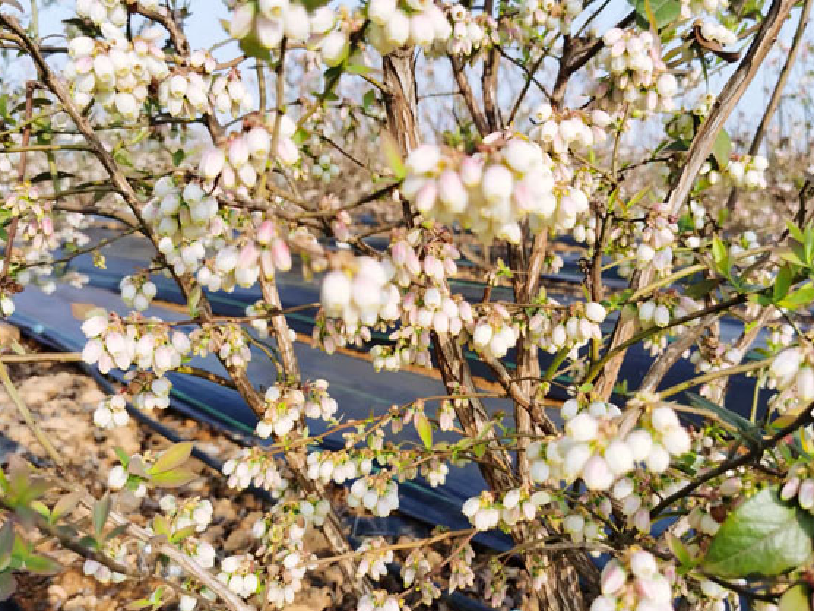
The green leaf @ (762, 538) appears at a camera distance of 28.2 centimeters.
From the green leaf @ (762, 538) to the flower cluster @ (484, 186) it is 16.4 centimeters.
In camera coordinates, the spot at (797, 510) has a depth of 28.6 centimeters.
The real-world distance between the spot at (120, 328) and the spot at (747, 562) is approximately 32.5 centimeters.
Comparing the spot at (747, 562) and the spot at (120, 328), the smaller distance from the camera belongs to the spot at (747, 562).
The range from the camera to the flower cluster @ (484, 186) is 25.1 centimeters.
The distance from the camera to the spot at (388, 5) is 26.3 centimeters.
